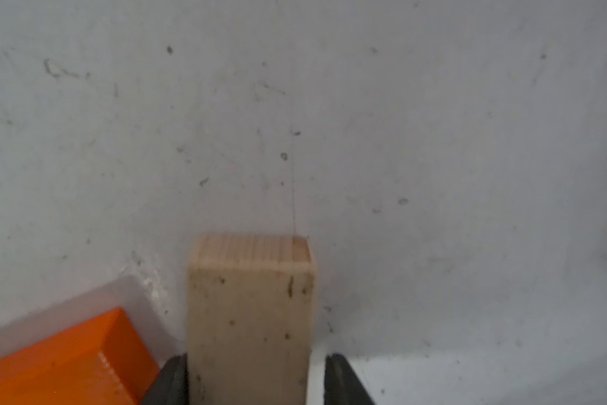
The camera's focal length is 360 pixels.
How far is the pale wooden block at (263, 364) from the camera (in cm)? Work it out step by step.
Actual span ≈ 2.8 cm
Edges: (188, 363), (309, 365)
Apparent span = √((309 − 188)² + (365 − 363)²) = 121 px
Depth = focal length × actual span ÷ apparent span = 360 × 2.8 ÷ 121 = 8.3 cm
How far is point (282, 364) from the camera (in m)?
0.083
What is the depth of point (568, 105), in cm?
8.2
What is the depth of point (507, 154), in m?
0.085
